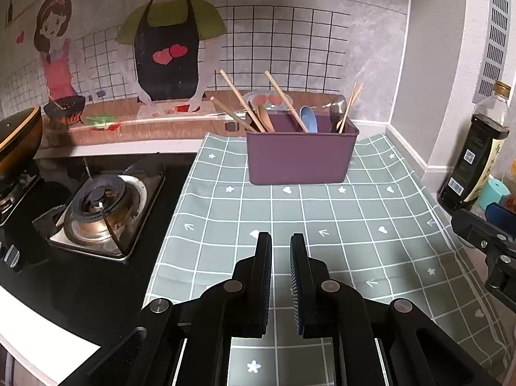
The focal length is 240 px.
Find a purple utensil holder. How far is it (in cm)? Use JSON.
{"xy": [287, 155], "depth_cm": 39.2}
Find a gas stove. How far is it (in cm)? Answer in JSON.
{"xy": [87, 249], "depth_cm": 26.4}
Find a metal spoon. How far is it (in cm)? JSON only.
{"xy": [340, 97], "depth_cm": 52.3}
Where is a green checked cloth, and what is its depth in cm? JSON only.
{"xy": [381, 235], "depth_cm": 33.8}
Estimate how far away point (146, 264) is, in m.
0.270
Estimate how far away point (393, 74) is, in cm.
48.7
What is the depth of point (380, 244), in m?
0.324
